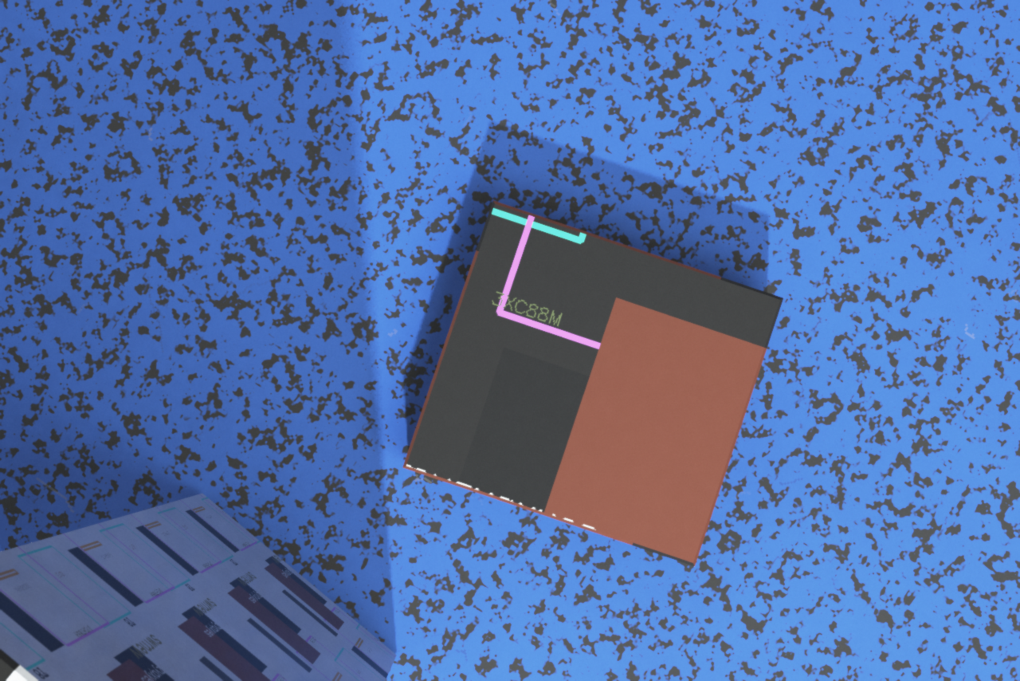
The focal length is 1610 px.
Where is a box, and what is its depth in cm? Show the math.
Pixel: (593, 383)
Endpoints: (448, 334), (738, 432)
Size in the image = √((738 − 448)² + (432 − 334)²) = 306 px
True size ≈ 8.0 cm
Distance from the camera = focal length × true size / size in the image = 1610 × 8.0 / 306 = 42.1 cm
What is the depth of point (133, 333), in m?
0.45
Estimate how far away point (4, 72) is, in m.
0.45
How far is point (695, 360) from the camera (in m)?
0.42
